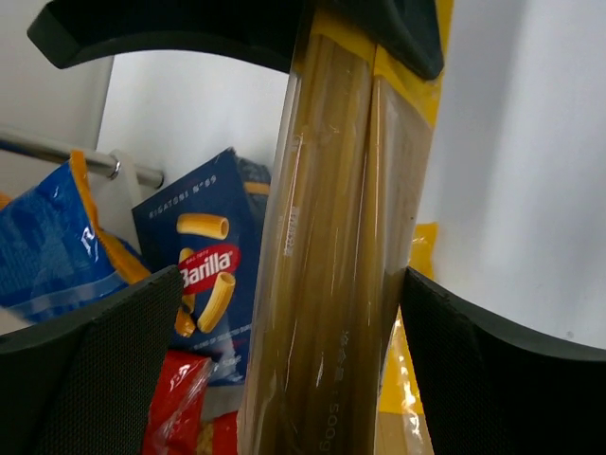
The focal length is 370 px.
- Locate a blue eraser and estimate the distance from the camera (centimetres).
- I don't see a blue eraser.
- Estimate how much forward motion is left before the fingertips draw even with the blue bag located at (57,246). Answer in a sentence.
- Along where the gripper points, the separation between its tips and the blue bag located at (57,246) is 10.0 cm.
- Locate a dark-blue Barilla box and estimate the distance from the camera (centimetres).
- (204,265), 34.6 cm
